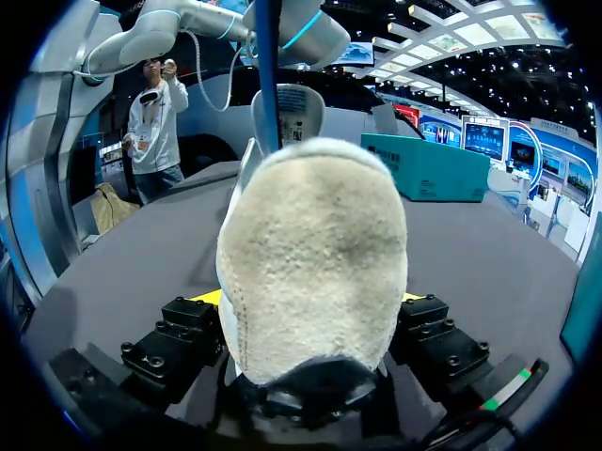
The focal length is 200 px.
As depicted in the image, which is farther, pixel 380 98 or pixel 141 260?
pixel 380 98

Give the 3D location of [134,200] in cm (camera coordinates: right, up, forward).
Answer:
(-145.6, 13.5, 124.5)

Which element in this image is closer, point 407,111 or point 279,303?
point 279,303

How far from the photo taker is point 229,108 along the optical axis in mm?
2159

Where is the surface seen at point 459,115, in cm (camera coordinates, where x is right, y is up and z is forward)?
(501.3, 328.8, 437.5)

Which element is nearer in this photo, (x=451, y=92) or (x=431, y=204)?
(x=431, y=204)

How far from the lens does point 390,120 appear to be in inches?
28.87

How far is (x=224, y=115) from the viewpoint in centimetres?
217.6

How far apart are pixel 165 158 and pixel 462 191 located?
1581mm

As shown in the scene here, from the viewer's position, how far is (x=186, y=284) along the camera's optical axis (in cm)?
15.9

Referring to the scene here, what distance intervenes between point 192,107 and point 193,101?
0.275 ft

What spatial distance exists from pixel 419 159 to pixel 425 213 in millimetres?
122

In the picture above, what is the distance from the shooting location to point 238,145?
2325 mm

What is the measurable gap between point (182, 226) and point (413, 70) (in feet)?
22.107

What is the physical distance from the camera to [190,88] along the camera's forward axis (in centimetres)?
198.3

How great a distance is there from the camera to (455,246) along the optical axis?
0.224 metres

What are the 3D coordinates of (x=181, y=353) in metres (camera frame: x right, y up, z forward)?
(-0.040, -0.045, 0.044)

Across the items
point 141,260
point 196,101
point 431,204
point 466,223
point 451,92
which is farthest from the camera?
point 451,92

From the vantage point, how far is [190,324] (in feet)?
0.199

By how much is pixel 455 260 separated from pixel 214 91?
2889mm

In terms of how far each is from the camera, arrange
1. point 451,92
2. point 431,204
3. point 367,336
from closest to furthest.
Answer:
1. point 367,336
2. point 431,204
3. point 451,92

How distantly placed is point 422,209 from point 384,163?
218mm

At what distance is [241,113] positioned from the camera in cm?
220.0
